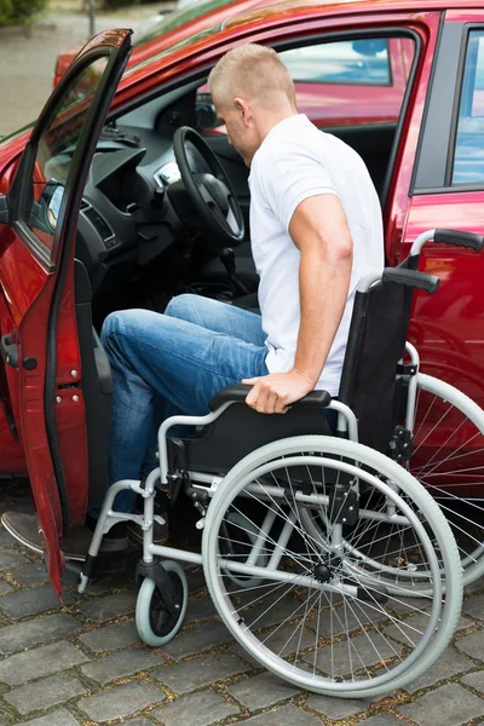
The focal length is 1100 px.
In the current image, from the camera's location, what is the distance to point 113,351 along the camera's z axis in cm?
321

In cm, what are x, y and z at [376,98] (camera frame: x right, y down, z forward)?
(79, -154, 639)

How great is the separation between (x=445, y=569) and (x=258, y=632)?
760 millimetres

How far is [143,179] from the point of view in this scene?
4.34 m

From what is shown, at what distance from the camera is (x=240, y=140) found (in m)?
3.03

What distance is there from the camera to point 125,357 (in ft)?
10.5

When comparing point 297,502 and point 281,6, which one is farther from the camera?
point 281,6

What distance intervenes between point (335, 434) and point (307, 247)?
0.53 metres

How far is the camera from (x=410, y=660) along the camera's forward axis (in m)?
2.83

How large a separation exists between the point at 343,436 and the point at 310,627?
74cm

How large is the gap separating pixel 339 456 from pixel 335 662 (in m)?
0.65

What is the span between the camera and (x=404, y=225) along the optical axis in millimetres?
3275

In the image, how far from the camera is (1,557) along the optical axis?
3670 mm

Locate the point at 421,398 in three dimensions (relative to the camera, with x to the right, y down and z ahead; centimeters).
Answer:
(54, 11, 328)

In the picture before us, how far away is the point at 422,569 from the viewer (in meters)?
3.49

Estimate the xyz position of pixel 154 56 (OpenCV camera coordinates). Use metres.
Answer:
(-0.29, -1.03, 3.68)

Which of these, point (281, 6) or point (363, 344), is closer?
point (363, 344)

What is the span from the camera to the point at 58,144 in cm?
343

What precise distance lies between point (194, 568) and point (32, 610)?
0.56 m

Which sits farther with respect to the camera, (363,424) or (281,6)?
(281,6)

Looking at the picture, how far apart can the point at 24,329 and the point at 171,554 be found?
2.50 ft
